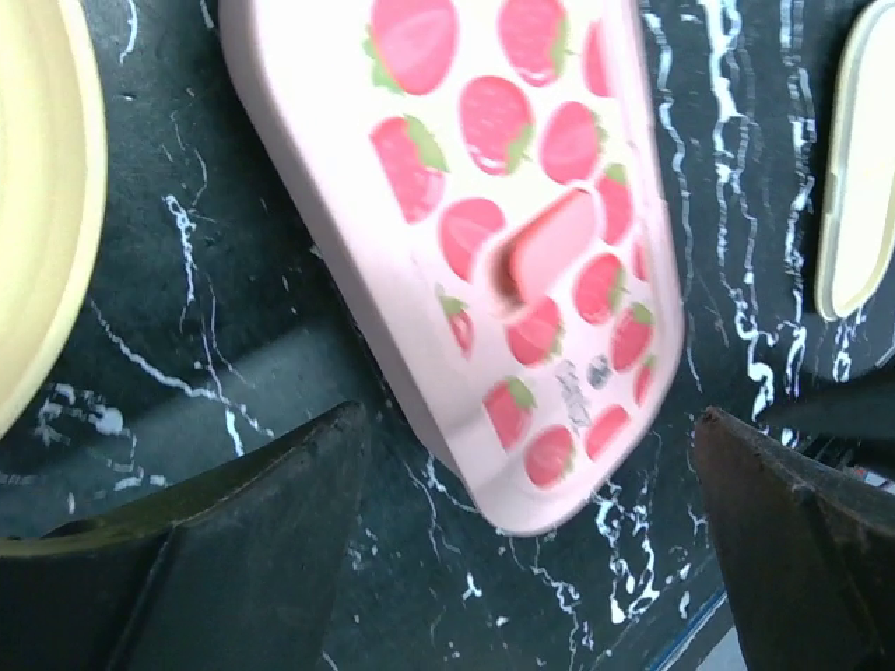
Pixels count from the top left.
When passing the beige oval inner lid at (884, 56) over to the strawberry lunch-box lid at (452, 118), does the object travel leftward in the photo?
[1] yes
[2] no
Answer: 1
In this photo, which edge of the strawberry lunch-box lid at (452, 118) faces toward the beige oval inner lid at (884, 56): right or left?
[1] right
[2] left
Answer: 1
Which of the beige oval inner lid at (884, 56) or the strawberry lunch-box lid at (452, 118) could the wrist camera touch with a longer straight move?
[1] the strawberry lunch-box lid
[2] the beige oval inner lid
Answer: 2
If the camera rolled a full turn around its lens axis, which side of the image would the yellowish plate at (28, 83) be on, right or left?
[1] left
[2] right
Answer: 1
